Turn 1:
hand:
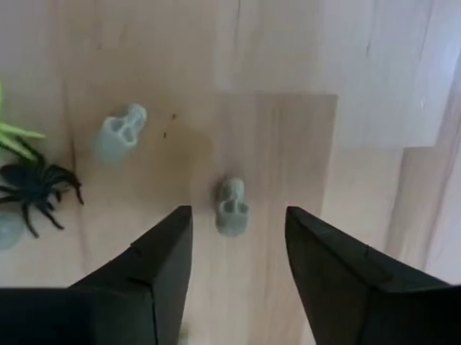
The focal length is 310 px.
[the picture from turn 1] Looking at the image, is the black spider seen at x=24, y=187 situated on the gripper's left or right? left
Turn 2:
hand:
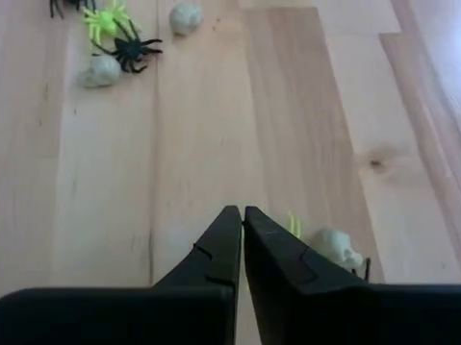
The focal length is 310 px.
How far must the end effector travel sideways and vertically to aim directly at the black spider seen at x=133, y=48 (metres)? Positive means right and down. -0.051, -0.058
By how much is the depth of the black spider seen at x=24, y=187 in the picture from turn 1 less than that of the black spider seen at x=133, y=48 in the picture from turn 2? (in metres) 0.057
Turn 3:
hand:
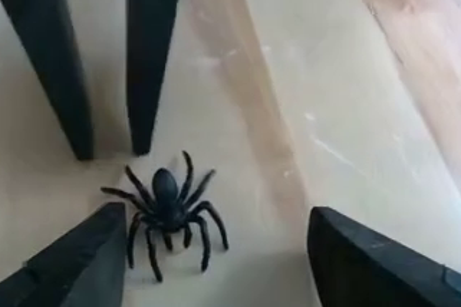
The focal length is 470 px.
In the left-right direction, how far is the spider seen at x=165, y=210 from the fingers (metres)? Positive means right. -0.015
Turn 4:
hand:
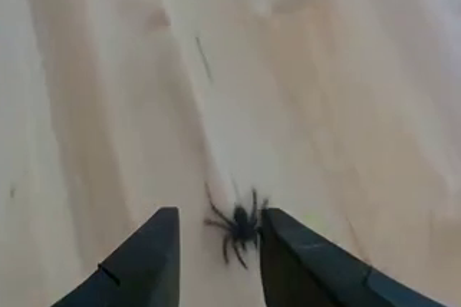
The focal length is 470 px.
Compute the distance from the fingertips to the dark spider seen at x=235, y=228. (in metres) 0.093
